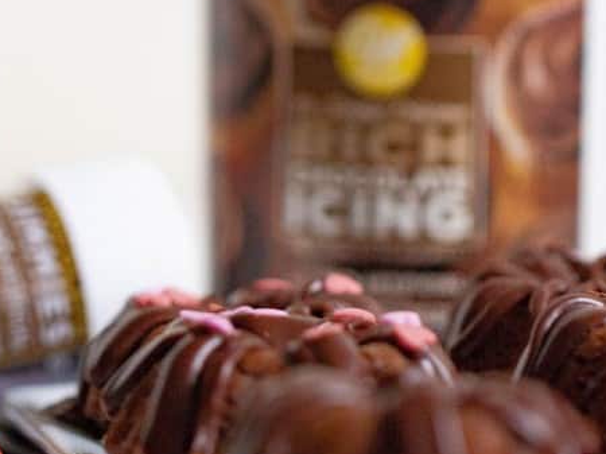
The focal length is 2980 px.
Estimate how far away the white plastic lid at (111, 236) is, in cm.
58.8
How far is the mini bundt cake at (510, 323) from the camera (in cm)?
49.3
